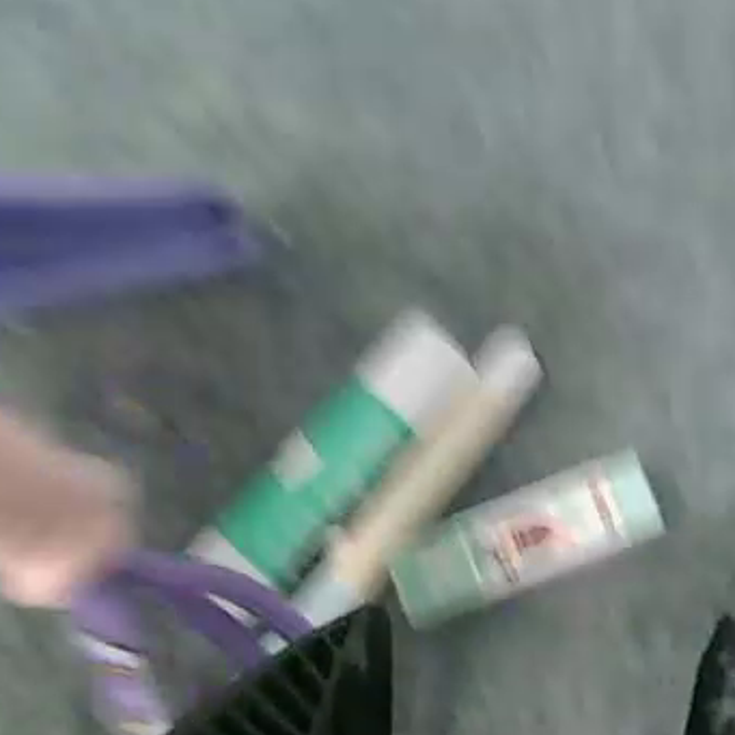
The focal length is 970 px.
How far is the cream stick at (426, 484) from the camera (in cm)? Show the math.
Real size ~ 1.5 cm
Edges: (399, 463), (449, 502)
Size in pixels = sqrt((449 - 399)**2 + (502 - 463)**2) = 63 px
Distance from the camera = focal length * real size / size in pixels = 970 * 1.5 / 63 = 23.1 cm
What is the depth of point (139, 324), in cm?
26.2
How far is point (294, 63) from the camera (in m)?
0.284
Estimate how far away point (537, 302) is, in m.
0.243
